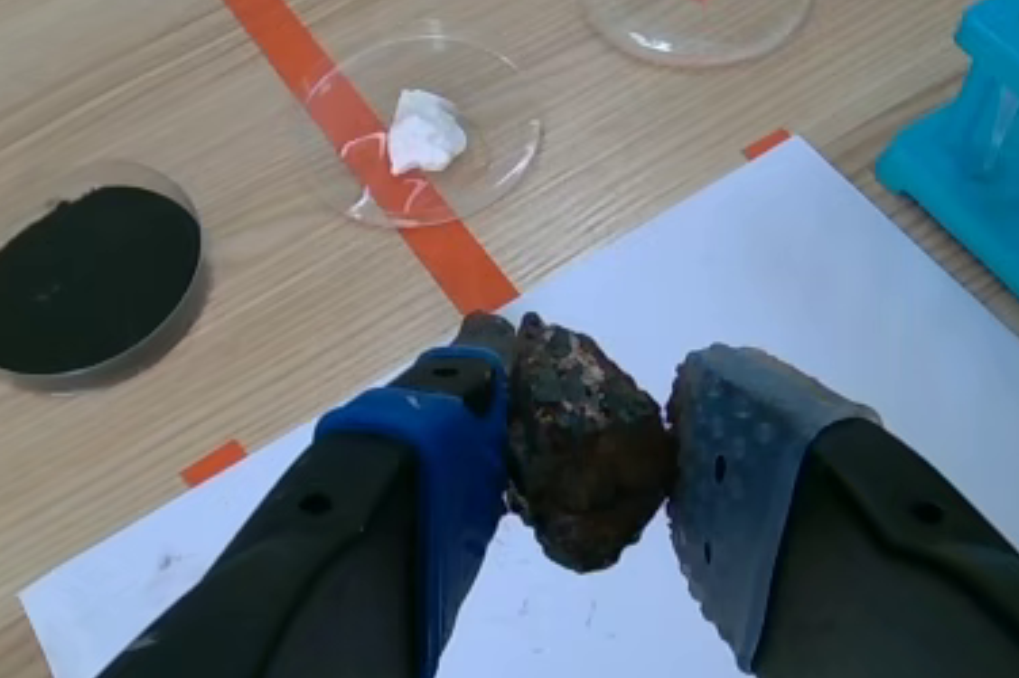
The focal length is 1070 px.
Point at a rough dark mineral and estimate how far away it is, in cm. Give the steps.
Position in the image: (573, 429)
Opposite edges: (545, 320), (617, 559)
Size in the image = √((617 − 545)² + (559 − 320)²) = 250 px
Physical size ≈ 3.5 cm
Distance = focal length × physical size / size in the image = 1070 × 3.5 / 250 = 15.0 cm
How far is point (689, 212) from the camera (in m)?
0.36
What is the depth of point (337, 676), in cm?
9.9
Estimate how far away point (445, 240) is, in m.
0.36
